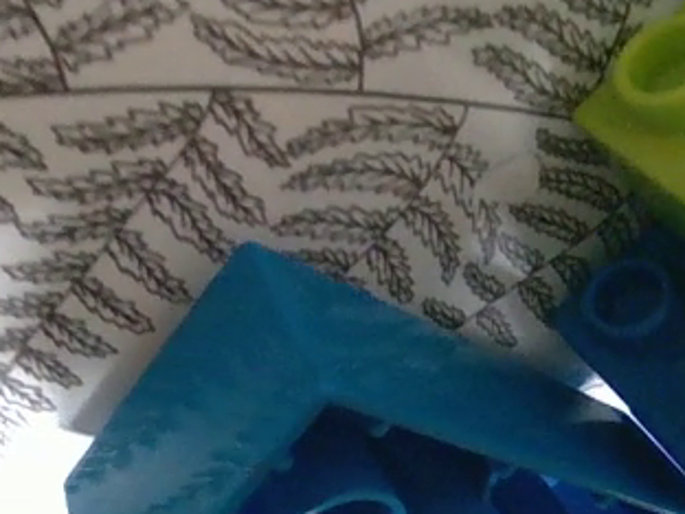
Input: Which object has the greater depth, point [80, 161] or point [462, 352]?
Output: Point [462, 352]
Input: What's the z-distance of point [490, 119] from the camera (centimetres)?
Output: 8.2 centimetres
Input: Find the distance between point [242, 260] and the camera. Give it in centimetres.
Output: 7.7 centimetres
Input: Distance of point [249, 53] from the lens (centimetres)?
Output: 6.8 centimetres
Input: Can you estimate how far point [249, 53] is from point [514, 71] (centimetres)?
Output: 2.6 centimetres
